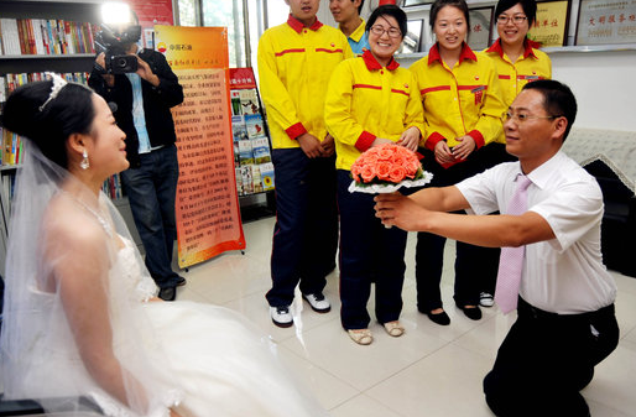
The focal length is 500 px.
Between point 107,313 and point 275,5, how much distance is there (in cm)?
445

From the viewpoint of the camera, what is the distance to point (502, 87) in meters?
2.74

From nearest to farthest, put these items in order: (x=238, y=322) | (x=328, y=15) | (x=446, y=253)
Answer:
1. (x=238, y=322)
2. (x=446, y=253)
3. (x=328, y=15)

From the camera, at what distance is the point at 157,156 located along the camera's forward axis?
2.99 meters

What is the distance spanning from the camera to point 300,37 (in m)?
2.54

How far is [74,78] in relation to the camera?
3304 mm

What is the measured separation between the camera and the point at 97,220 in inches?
47.2

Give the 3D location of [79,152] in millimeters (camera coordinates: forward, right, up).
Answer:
(1244, -597, 139)

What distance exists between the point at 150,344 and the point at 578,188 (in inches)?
52.6

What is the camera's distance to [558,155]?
5.76 feet

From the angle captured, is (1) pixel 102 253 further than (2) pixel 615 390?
No

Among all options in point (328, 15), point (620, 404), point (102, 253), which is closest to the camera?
point (102, 253)

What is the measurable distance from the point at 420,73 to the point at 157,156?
5.23 feet

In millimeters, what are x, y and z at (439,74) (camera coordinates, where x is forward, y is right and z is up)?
(2525, 616, 675)

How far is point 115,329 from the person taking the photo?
3.87 ft

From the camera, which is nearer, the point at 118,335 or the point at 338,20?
the point at 118,335

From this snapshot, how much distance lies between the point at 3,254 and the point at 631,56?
4509 mm

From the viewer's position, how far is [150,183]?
2.99 meters

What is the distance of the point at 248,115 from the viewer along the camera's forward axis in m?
4.10

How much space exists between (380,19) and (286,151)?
78 cm

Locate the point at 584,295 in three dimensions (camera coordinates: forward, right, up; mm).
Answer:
(1744, 936, -304)

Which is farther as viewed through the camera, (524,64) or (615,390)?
(524,64)

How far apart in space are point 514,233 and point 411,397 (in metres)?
0.94
